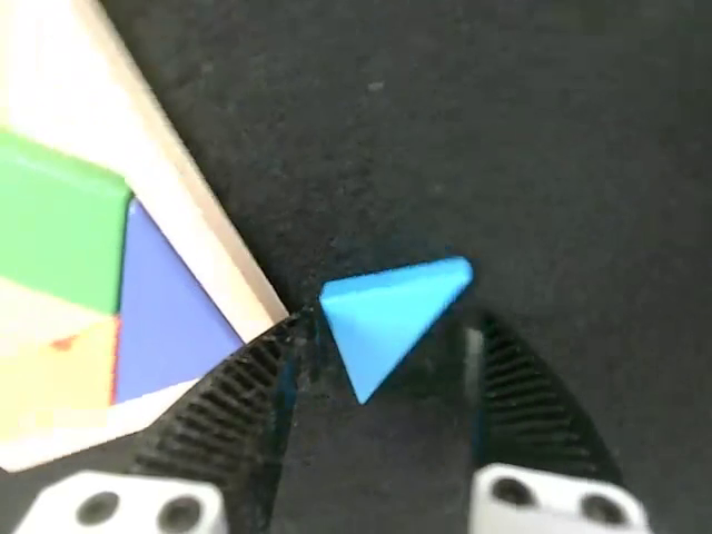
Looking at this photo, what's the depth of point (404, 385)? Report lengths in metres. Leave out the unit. 0.140
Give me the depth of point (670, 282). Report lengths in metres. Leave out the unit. 0.117
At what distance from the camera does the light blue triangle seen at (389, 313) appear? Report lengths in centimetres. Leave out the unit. 12.1
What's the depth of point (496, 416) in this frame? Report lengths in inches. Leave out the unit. 3.7
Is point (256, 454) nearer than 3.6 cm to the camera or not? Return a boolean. False
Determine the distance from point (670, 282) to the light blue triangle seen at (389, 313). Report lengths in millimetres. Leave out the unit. 65
